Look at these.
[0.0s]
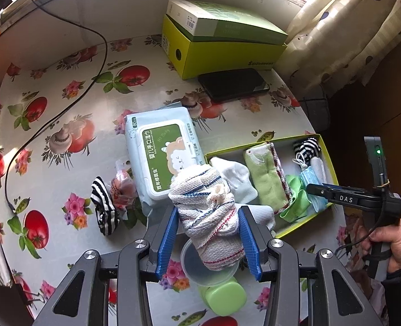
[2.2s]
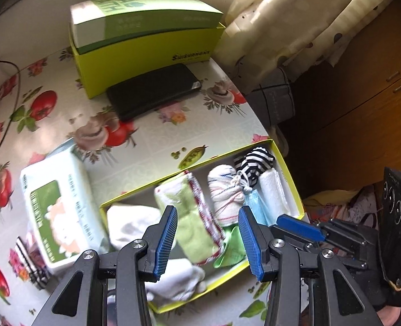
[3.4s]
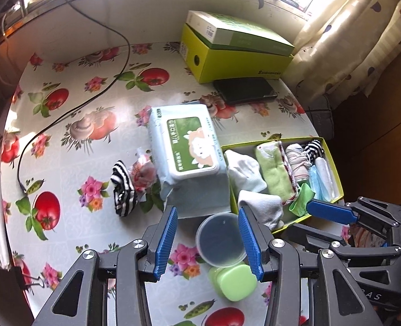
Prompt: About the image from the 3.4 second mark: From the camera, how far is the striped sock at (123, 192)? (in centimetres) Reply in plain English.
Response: Relative to the camera, the striped sock at (123, 192) sits at a depth of 21.1 centimetres.

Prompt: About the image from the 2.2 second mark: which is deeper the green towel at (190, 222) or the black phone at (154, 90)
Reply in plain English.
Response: Between the green towel at (190, 222) and the black phone at (154, 90), the more distant from the lens is the black phone.

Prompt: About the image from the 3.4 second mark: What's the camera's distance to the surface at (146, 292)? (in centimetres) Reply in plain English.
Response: The camera sees the surface at (146, 292) at a depth of 19.4 centimetres.

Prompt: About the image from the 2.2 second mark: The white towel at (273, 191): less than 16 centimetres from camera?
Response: no

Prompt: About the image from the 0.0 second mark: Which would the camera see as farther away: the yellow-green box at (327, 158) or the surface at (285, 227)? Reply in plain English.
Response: Of the yellow-green box at (327, 158) and the surface at (285, 227), the more distant from the viewpoint is the yellow-green box at (327, 158).

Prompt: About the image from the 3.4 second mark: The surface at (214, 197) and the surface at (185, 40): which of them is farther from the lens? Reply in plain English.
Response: Ranking the surface at (214, 197) and the surface at (185, 40) by depth, the farther comes out as the surface at (185, 40).

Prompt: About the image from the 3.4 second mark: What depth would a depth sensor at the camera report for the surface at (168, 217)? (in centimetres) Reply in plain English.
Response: Looking through the camera, the surface at (168, 217) is about 10.4 centimetres away.

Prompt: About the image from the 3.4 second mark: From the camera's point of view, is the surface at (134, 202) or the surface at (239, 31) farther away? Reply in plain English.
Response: Of the surface at (239, 31) and the surface at (134, 202), the more remote from the camera is the surface at (239, 31).

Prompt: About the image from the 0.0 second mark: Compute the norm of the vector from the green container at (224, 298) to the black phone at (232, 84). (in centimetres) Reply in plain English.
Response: The real-world distance between the green container at (224, 298) and the black phone at (232, 84) is approximately 38.1 centimetres.

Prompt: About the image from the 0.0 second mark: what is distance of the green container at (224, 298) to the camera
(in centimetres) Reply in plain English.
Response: The green container at (224, 298) lies at roughly 16.1 centimetres from the camera.

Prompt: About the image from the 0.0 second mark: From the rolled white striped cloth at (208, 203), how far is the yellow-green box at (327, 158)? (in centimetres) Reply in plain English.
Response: The estimated distance from the yellow-green box at (327, 158) to the rolled white striped cloth at (208, 203) is 34.7 centimetres.

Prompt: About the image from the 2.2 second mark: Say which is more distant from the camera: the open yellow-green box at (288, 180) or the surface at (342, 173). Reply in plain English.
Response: Looking at the open yellow-green box at (288, 180) and the surface at (342, 173), the one further back is the surface at (342, 173).

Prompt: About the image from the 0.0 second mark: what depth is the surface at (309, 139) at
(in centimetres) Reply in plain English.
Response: The z-distance from the camera to the surface at (309, 139) is 30.4 centimetres.

